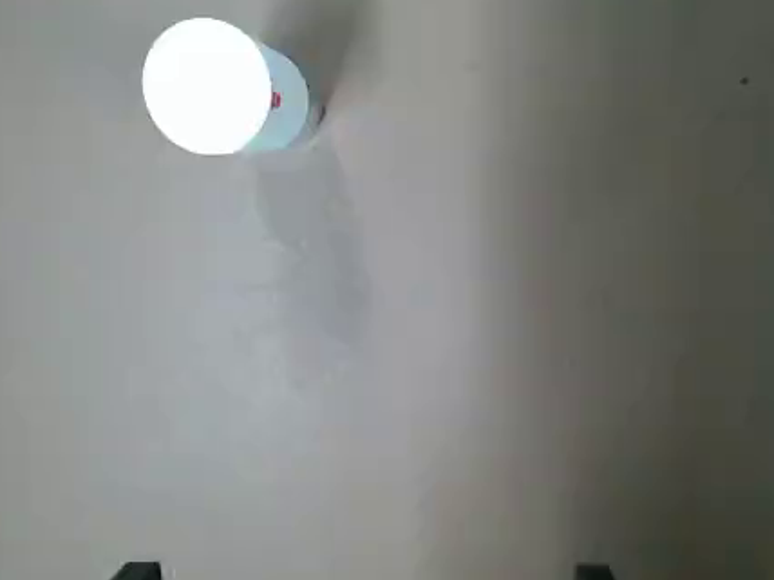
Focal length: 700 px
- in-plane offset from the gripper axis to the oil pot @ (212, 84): 8.4 cm left; 14.9 cm up
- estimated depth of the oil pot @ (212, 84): 31.6 cm
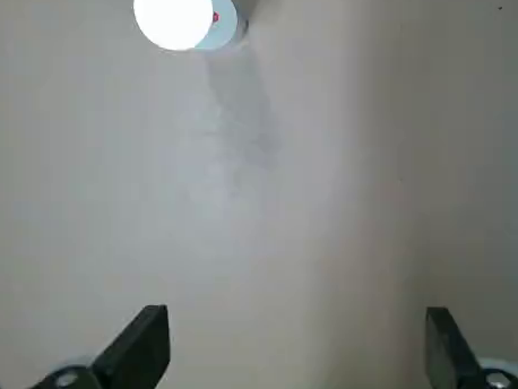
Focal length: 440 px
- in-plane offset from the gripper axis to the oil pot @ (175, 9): 10.5 cm left; 14.9 cm up
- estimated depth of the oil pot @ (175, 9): 32.7 cm
